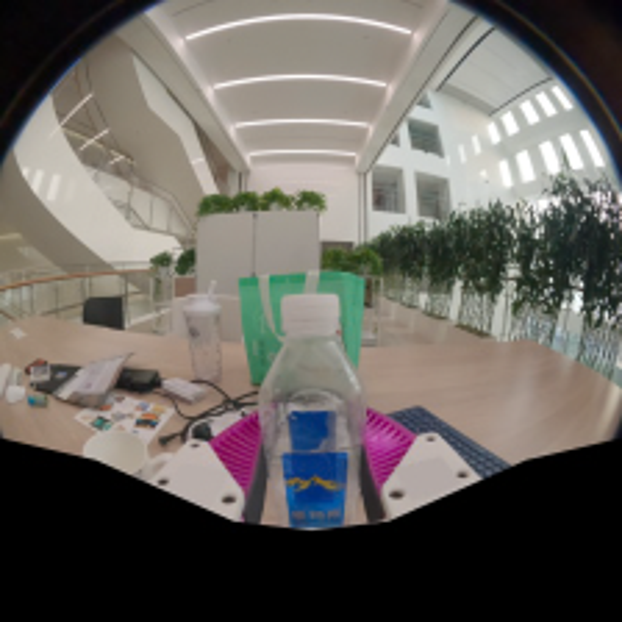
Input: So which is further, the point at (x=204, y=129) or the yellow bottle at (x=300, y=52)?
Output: I don't see a yellow bottle.
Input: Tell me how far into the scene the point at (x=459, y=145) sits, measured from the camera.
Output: Approximately 4.08 metres.
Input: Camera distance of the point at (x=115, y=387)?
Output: Approximately 0.41 metres.
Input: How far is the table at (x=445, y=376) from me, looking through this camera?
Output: Approximately 0.59 metres.
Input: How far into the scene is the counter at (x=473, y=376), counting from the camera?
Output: Approximately 0.57 metres.
